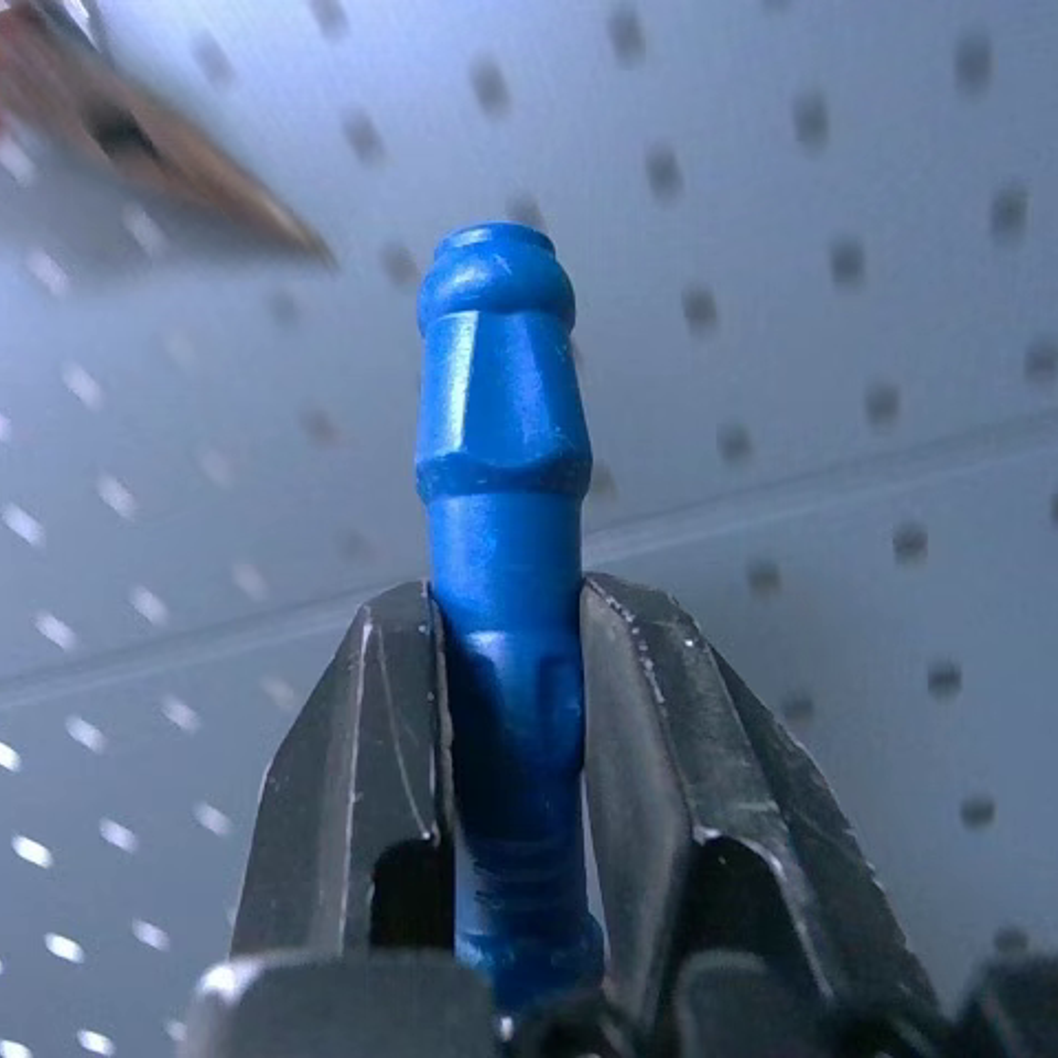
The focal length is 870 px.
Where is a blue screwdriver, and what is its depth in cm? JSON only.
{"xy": [499, 439], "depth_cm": 9.2}
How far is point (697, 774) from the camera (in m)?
0.066
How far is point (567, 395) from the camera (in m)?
0.095
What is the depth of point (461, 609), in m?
0.092
